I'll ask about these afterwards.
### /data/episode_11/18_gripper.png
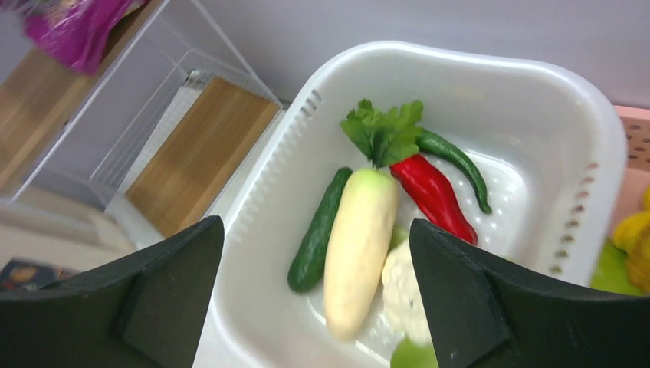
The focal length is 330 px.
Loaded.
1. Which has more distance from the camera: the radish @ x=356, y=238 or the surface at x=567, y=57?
radish @ x=356, y=238
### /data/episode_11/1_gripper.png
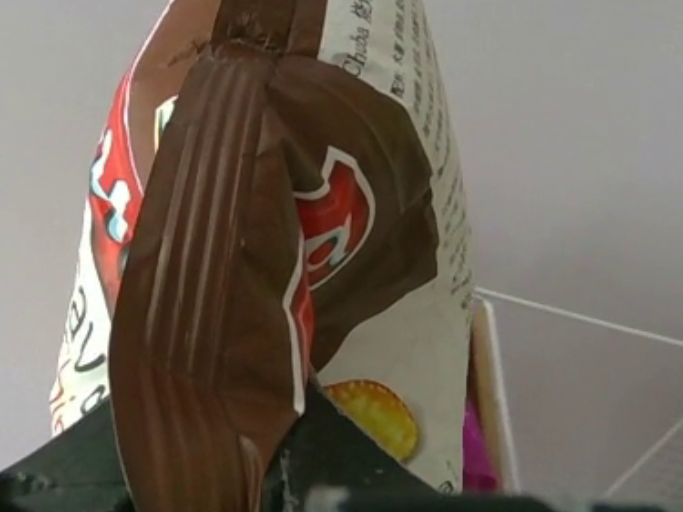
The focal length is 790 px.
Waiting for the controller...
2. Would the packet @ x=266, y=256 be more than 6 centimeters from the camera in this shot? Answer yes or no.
yes
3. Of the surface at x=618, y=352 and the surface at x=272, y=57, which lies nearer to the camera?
surface at x=272, y=57
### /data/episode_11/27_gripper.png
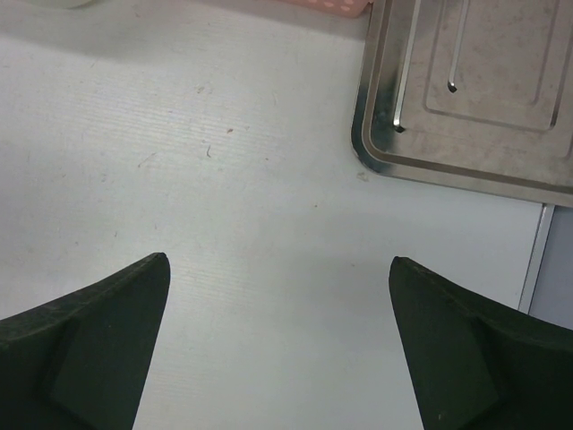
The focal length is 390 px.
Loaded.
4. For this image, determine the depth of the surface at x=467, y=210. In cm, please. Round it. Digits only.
38
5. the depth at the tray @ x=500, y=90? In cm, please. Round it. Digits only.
37
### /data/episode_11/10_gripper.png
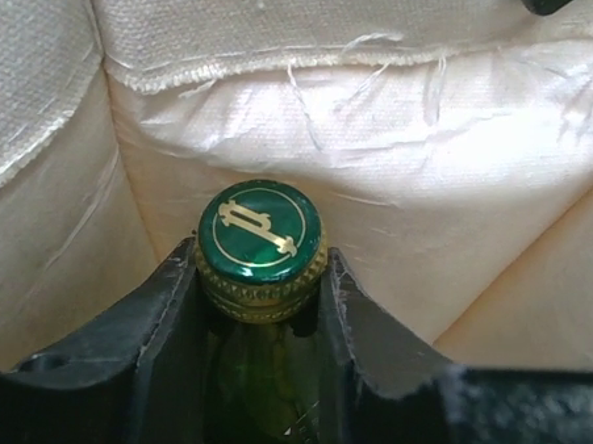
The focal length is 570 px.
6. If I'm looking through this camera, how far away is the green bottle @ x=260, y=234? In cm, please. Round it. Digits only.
11
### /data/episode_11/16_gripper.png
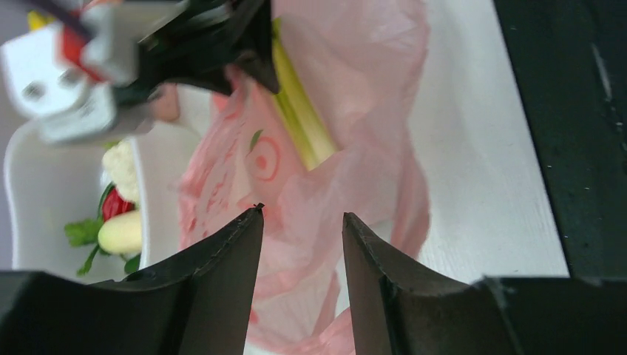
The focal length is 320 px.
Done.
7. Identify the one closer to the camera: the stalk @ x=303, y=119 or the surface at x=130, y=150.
stalk @ x=303, y=119
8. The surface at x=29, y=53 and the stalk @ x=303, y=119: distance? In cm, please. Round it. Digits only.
29
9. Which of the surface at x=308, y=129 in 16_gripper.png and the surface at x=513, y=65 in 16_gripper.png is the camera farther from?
surface at x=308, y=129 in 16_gripper.png
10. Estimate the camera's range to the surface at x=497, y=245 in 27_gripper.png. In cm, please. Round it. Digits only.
38
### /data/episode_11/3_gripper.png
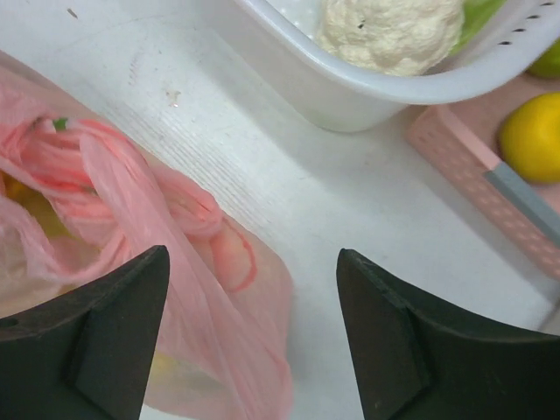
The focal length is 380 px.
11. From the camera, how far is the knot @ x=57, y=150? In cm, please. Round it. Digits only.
19
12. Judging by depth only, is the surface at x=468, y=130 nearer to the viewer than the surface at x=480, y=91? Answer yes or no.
no
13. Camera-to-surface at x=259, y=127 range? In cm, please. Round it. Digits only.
35
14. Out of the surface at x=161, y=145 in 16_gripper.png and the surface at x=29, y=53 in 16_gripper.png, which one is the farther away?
surface at x=161, y=145 in 16_gripper.png
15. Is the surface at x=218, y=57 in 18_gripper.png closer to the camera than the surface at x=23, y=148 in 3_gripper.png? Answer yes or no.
no
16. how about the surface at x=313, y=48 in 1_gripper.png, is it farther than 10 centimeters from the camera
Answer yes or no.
yes
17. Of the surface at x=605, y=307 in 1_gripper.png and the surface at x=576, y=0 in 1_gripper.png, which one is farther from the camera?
surface at x=605, y=307 in 1_gripper.png
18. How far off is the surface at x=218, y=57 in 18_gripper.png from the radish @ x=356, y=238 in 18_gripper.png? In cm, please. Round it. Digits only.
39
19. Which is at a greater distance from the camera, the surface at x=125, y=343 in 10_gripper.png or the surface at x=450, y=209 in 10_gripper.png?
surface at x=450, y=209 in 10_gripper.png
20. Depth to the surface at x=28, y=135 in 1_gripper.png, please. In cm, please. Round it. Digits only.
47
